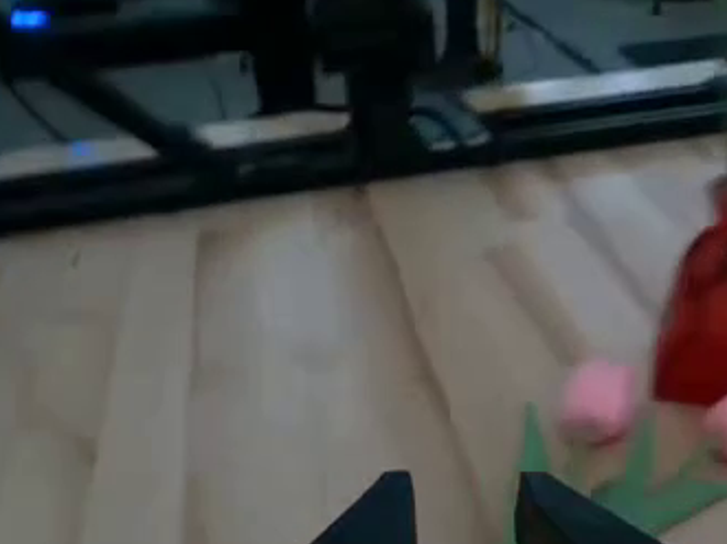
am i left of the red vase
yes

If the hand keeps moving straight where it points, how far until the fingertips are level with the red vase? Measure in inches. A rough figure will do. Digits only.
9

